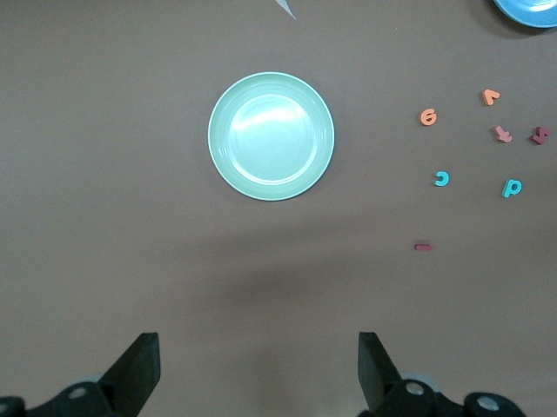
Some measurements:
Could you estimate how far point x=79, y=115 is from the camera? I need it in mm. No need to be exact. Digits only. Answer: 539
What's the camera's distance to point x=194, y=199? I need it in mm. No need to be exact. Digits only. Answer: 565
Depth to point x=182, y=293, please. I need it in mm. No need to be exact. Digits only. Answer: 591
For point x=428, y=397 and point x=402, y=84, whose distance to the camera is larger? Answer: point x=402, y=84
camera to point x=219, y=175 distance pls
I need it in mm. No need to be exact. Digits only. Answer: 559
